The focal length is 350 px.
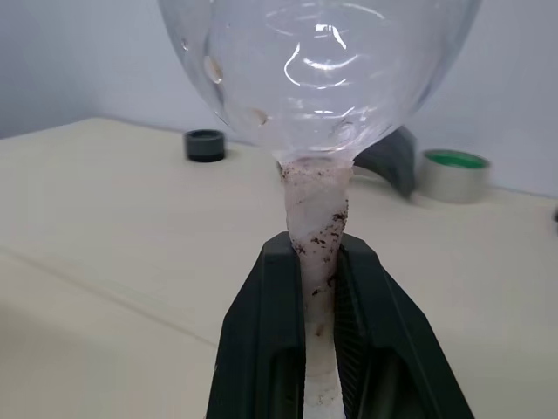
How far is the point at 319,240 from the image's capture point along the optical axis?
3.12 inches

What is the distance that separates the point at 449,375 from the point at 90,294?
0.27m

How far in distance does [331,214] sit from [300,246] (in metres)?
0.01

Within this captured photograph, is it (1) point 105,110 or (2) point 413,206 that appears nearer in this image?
(2) point 413,206

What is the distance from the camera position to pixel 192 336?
224 mm

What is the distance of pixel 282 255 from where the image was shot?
0.257 ft

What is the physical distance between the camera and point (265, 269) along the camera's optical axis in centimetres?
7.4

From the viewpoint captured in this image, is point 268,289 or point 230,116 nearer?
point 268,289

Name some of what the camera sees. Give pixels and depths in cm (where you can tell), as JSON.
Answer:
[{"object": "green-topped tape roll", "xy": [454, 173], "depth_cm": 39.8}, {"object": "clear bowl", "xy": [319, 61]}]

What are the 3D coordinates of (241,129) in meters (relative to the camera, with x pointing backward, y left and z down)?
(-0.100, 0.010, -0.024)

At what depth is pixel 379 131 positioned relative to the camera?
0.303 feet

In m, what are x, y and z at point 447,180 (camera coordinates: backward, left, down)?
(-0.405, -0.205, -0.038)

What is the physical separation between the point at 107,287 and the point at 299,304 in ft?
0.81

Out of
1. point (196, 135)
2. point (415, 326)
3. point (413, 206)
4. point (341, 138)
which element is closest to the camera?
point (415, 326)

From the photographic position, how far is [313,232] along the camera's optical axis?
79 mm

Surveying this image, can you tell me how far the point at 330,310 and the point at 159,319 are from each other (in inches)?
7.36

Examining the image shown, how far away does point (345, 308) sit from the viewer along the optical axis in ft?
0.23

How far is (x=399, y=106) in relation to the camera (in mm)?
94
